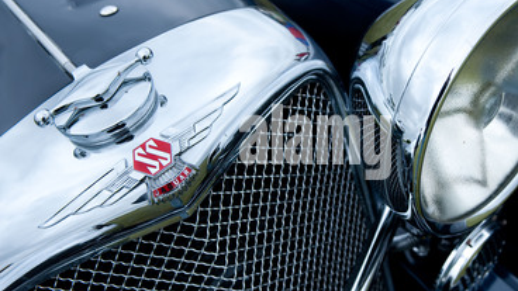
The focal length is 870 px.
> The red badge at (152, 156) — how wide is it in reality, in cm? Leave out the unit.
3.5
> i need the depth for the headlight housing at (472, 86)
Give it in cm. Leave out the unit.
79.4
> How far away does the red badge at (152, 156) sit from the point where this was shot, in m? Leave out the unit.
0.703
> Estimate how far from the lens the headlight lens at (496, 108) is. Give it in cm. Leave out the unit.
84.8
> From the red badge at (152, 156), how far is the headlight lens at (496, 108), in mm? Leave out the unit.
345
